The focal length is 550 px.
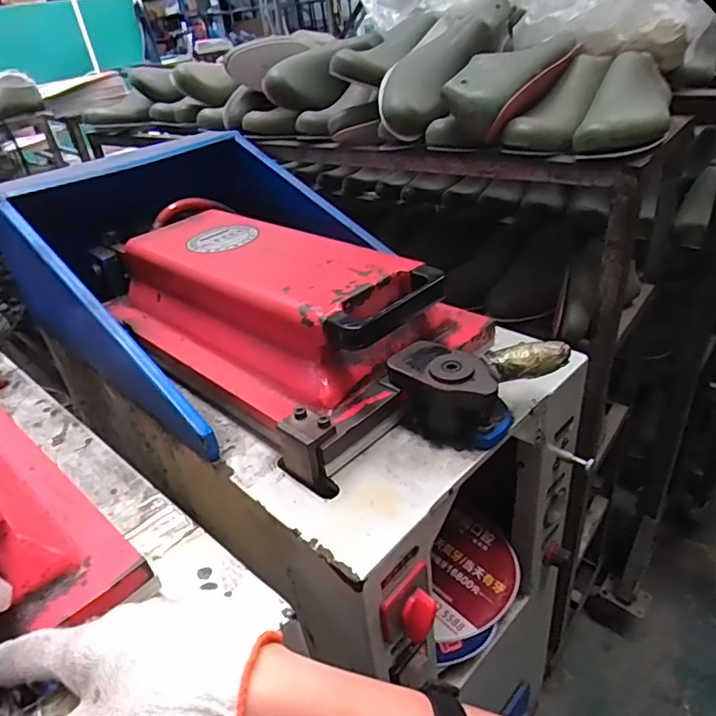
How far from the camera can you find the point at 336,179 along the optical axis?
134.8 centimetres

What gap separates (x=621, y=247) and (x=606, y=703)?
103.1 centimetres

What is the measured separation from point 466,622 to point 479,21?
809 millimetres

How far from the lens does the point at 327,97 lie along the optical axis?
94.2 cm

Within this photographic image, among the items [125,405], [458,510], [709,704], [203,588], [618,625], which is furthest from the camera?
[618,625]

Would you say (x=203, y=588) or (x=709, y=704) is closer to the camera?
(x=203, y=588)

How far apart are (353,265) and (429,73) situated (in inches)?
12.72

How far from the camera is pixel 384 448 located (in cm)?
55.8

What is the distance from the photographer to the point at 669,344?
1.018 meters

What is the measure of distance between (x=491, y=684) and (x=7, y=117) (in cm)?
205.7

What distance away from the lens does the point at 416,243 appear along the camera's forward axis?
966 mm

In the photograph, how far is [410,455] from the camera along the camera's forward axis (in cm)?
54.0

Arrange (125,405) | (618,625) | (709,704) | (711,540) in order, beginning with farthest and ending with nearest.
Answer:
(711,540)
(618,625)
(709,704)
(125,405)

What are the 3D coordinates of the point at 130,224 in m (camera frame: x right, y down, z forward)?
(-0.361, -0.212, 0.869)

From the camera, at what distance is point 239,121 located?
0.976 m

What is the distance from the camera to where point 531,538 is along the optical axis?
75.8 centimetres

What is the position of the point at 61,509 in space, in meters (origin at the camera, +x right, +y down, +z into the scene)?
(-0.256, 0.131, 0.472)

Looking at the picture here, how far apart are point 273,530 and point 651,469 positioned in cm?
97.2

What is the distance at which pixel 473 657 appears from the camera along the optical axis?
0.712 metres

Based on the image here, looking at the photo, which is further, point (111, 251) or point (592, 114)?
point (111, 251)

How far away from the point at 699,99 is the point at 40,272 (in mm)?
926

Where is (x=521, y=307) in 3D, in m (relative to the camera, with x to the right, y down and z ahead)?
(0.256, -0.079, 0.853)
